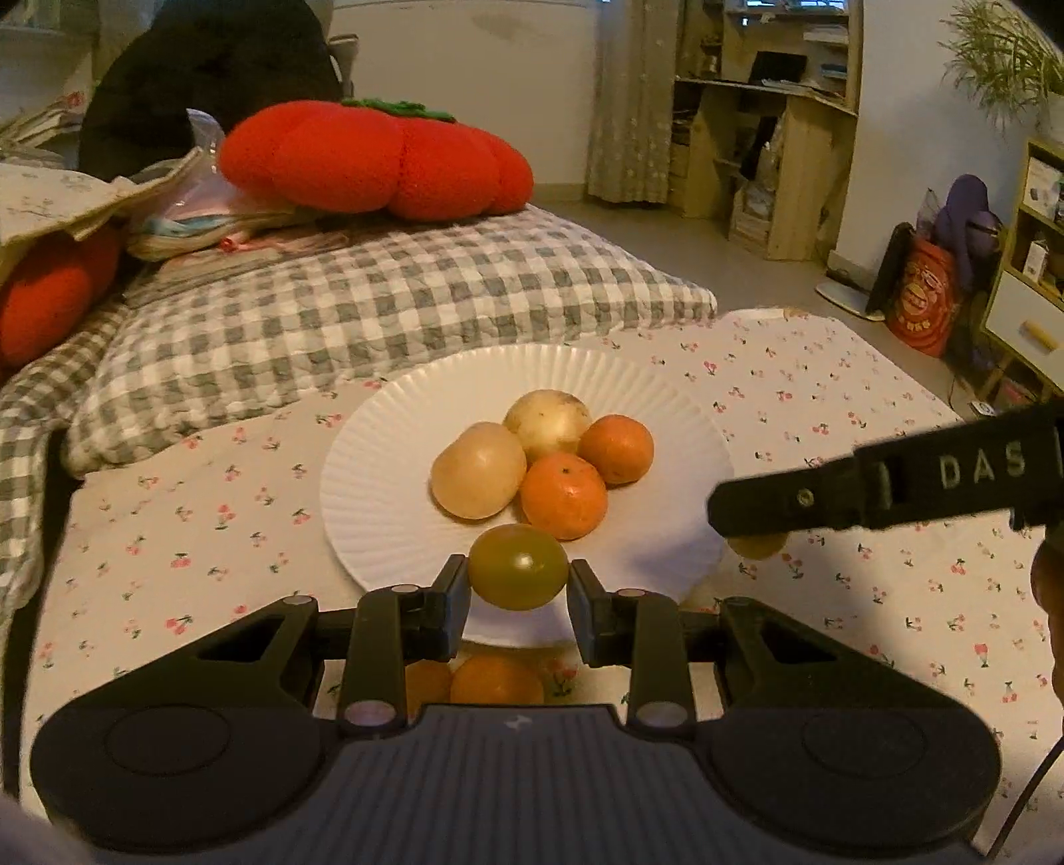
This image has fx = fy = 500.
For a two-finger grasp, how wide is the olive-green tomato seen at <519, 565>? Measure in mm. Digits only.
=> 30
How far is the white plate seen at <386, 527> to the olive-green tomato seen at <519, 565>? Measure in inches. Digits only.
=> 4.3
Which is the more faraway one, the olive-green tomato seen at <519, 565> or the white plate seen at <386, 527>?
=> white plate
